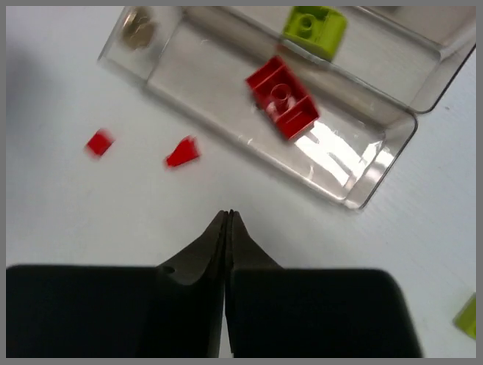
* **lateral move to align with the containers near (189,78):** left by 4.5 centimeters
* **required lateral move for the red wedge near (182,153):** left
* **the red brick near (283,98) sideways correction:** right by 3.9 centimeters
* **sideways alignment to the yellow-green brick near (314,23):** right by 6.5 centimeters
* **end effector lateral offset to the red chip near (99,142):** left by 13.8 centimeters
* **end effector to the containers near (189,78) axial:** 17.4 centimeters
